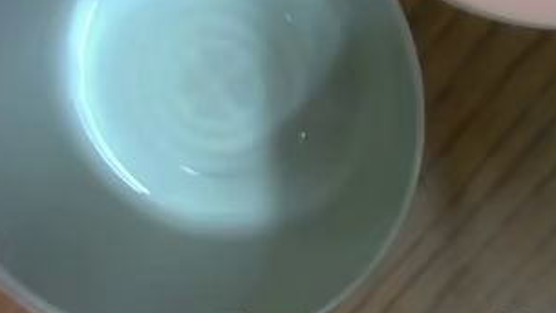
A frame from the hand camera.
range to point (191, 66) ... 18.0 centimeters
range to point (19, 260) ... 17.1 centimeters
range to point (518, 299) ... 18.3 centimeters
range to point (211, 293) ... 17.9 centimeters
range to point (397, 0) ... 16.2 centimeters
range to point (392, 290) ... 19.1 centimeters
